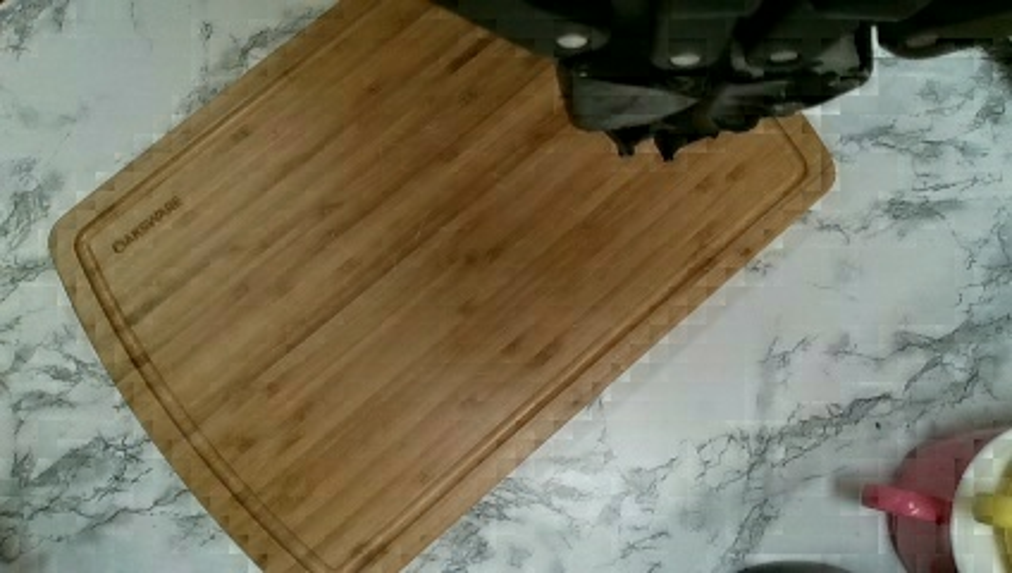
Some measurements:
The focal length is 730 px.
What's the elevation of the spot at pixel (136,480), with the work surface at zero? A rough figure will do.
0cm.
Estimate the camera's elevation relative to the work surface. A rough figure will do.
44cm.
